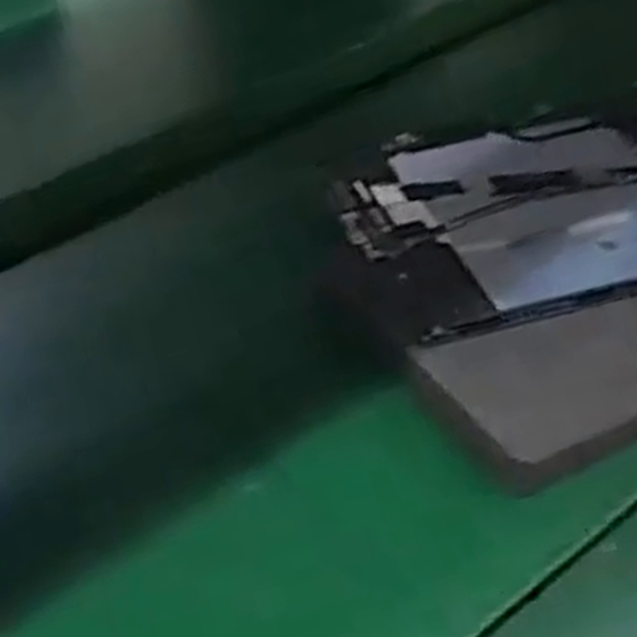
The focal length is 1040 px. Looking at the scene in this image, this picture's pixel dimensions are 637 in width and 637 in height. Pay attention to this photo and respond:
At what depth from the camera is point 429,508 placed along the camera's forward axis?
461 mm

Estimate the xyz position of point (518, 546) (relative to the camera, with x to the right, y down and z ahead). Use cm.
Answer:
(7.6, 8.7, 44.2)

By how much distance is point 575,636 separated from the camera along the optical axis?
42.1 cm

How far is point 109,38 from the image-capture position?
950 millimetres

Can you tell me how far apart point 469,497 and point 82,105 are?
2.013ft

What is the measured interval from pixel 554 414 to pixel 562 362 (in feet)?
0.096

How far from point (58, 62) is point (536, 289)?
1.832ft

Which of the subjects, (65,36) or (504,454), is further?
(65,36)

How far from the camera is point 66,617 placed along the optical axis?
456 mm

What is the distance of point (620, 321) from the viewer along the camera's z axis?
51.6 centimetres

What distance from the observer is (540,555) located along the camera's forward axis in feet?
1.443

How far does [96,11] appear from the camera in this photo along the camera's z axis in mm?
928

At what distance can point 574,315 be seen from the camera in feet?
1.685

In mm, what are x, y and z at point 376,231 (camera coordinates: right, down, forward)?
(29, -47, 558)

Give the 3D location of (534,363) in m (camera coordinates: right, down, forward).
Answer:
(0.095, 0.018, 0.497)

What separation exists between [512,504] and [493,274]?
12.5 cm

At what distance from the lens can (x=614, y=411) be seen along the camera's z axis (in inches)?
19.02

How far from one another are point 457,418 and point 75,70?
590 mm

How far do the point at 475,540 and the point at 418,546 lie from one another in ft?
0.074
